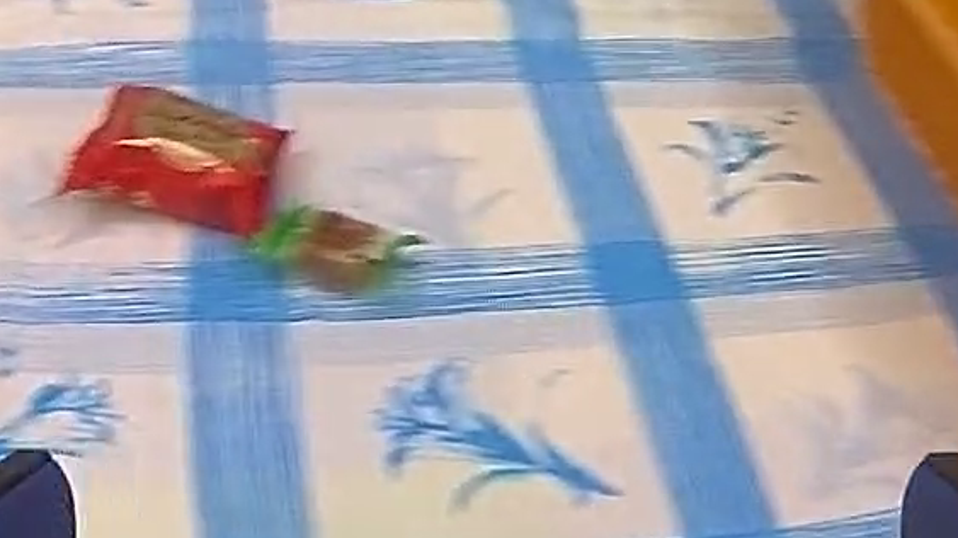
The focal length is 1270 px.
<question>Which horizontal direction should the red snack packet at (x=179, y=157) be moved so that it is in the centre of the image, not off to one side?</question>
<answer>right</answer>
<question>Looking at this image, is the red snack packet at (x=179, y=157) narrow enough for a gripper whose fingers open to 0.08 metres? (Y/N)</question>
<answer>Y</answer>
